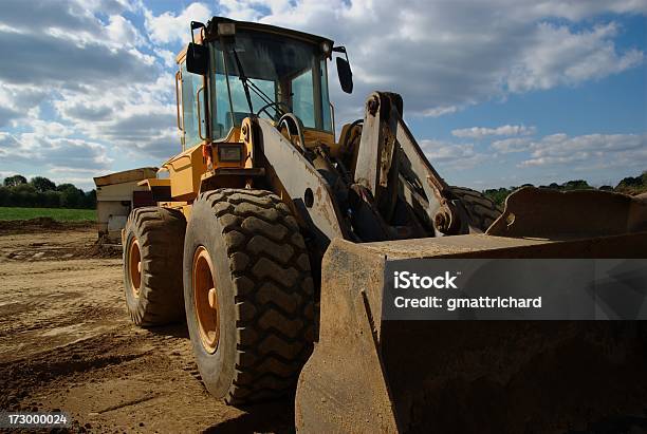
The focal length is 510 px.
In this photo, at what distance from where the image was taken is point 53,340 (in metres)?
5.24

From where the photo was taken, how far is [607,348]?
2443 mm

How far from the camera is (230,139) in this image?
15.6ft

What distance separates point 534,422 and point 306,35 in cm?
449

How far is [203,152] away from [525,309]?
3.47 m

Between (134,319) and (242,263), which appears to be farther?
(134,319)

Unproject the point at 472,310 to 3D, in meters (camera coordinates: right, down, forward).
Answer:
(0.59, 0.37, 2.00)

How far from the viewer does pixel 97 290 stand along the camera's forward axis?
325 inches

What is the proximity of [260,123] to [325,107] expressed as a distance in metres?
1.72

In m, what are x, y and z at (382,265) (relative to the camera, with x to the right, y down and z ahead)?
(0.21, 0.17, 1.83)

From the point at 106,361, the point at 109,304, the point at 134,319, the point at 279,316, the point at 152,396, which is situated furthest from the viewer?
the point at 109,304

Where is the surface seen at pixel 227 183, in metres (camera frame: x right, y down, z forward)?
(-0.81, -0.29, 4.29)

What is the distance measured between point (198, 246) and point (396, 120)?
65.1 inches

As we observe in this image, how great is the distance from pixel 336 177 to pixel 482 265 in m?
2.09

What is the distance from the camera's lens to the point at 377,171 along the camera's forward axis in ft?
11.6

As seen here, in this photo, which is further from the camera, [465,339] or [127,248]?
[127,248]

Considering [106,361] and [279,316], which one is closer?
[279,316]

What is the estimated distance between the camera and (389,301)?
5.91ft

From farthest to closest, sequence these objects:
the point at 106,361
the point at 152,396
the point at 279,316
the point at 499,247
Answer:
the point at 106,361 → the point at 152,396 → the point at 279,316 → the point at 499,247

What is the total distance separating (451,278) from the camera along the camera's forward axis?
1.89 metres

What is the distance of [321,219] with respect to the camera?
10.9ft

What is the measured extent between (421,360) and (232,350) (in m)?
1.36

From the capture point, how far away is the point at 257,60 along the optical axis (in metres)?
5.12
